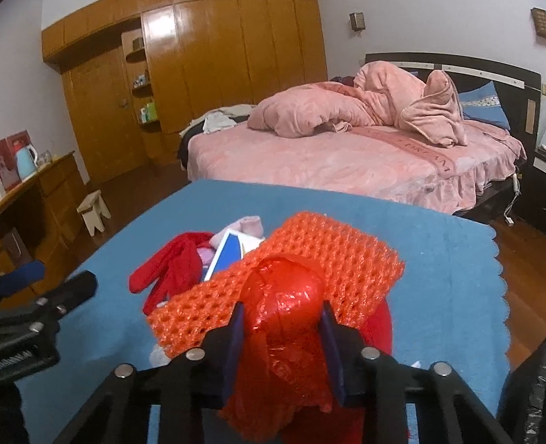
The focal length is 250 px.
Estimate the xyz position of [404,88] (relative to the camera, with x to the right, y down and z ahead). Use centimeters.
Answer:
(58.3, -62.3, 88.2)

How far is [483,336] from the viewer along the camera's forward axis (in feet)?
0.459

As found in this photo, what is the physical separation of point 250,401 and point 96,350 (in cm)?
21.2

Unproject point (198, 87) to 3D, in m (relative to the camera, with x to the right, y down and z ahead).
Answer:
(-0.890, -1.620, 2.520)

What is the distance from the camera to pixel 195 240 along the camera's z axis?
244 millimetres

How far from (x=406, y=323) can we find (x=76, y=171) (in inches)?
96.39

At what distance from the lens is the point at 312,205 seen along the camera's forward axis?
36.6 cm

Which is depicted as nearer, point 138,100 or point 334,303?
point 334,303

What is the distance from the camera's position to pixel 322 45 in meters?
2.803

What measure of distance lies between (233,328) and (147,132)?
3.281 meters

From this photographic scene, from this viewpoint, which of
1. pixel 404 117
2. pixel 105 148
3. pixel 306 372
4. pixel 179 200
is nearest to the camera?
pixel 306 372

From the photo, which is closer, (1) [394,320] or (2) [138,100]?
(1) [394,320]

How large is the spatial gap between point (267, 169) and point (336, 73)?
10.163ft

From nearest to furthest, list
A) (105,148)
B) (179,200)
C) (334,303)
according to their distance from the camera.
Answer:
1. (334,303)
2. (179,200)
3. (105,148)

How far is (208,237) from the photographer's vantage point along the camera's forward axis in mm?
256

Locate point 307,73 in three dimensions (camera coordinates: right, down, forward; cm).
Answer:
(45.1, -208.8, 296.4)

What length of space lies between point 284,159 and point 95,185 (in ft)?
11.104

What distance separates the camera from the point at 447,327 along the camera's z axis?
16.0cm

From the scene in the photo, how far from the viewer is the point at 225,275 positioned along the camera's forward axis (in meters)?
0.146

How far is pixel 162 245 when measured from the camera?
0.338 m

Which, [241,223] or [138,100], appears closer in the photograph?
[241,223]

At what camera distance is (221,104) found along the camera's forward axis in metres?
2.742

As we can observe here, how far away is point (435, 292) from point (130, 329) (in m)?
0.315
